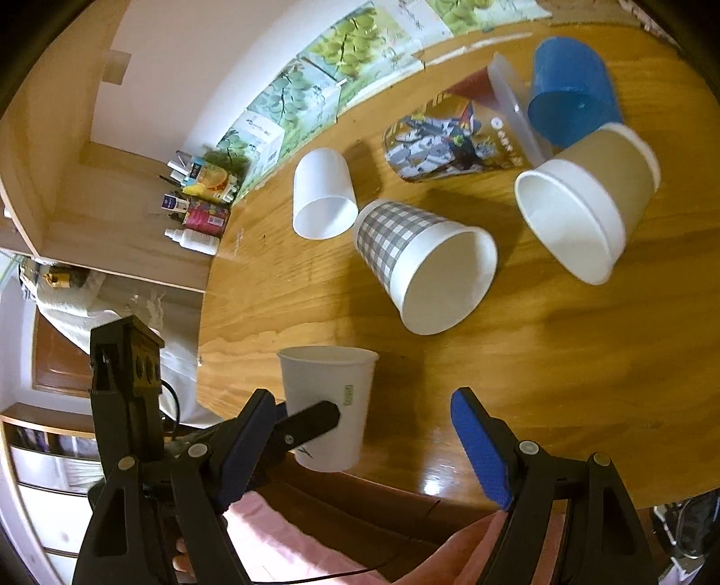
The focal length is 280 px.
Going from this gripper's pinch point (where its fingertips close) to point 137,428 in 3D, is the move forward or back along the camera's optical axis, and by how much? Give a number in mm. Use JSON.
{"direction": "back", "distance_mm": 32}

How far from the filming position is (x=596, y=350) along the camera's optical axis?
0.121 meters

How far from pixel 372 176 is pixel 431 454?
26.4cm

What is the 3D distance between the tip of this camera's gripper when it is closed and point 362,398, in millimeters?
50

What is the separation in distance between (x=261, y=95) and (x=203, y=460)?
0.542m

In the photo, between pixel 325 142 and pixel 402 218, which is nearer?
pixel 402 218

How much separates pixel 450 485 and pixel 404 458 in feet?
0.142

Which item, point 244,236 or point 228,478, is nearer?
point 228,478

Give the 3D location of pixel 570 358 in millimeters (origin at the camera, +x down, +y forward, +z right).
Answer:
(24, 132, 123)

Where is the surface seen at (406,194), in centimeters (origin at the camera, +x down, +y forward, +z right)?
(-11.2, 23.1, 3.7)

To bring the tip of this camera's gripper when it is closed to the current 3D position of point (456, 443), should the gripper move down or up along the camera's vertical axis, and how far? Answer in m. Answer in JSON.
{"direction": "down", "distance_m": 0.050}

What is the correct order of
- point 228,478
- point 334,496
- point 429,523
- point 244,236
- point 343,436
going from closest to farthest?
point 228,478
point 343,436
point 244,236
point 429,523
point 334,496

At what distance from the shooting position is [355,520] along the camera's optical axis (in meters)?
0.924

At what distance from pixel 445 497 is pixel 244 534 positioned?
3.142 ft

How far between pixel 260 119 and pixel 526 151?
512mm

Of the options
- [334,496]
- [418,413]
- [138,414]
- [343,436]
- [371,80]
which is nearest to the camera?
[138,414]

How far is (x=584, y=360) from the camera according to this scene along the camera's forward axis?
0.410ft

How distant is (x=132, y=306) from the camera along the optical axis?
1.557 feet

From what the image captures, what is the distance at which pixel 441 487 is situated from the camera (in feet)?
0.557

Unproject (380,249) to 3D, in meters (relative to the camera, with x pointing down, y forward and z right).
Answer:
(-0.041, 0.160, 0.009)

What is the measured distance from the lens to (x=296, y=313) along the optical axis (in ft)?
1.012

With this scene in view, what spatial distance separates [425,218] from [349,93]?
0.351 m

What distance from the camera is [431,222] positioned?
143 millimetres

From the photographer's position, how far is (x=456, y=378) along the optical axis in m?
0.180

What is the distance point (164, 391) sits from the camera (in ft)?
1.844

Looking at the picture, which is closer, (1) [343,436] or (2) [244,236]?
(1) [343,436]

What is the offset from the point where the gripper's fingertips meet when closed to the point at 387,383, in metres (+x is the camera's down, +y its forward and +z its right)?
(0.016, 0.087, 0.017)
